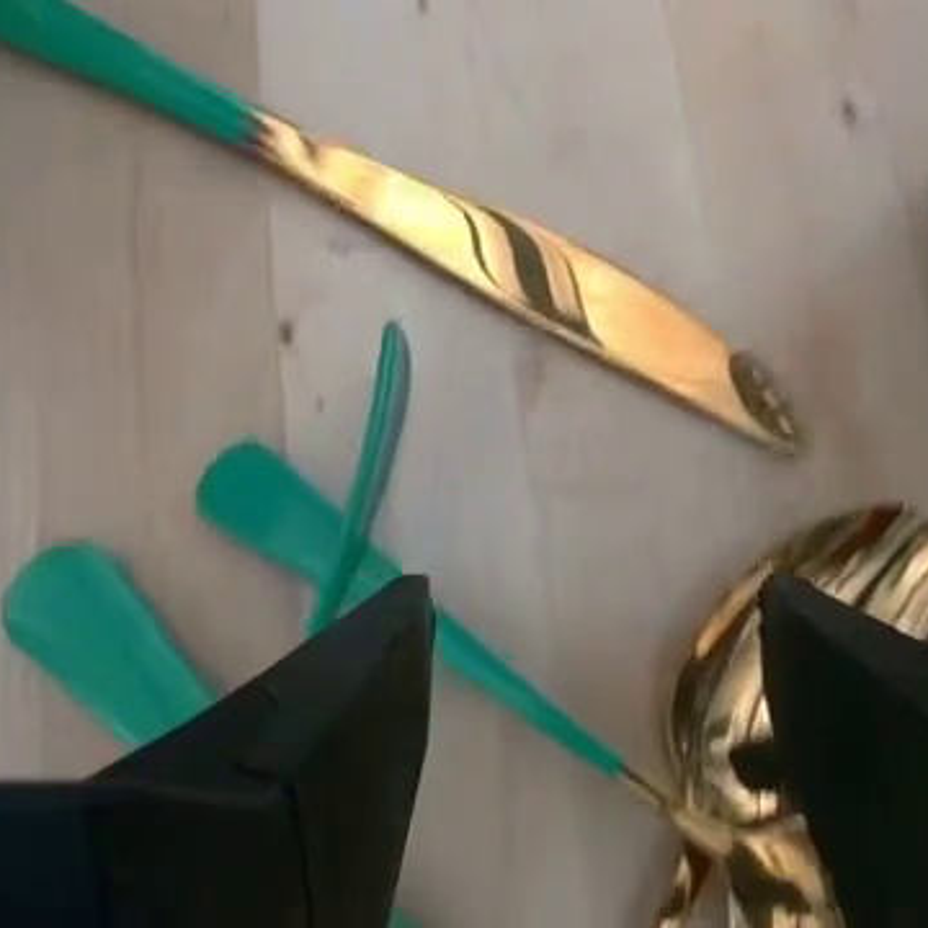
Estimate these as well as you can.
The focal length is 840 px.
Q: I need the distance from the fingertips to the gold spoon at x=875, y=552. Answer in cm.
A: 5.9 cm
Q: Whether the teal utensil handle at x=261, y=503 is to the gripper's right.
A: no
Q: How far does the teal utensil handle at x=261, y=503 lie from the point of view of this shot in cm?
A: 15.8 cm
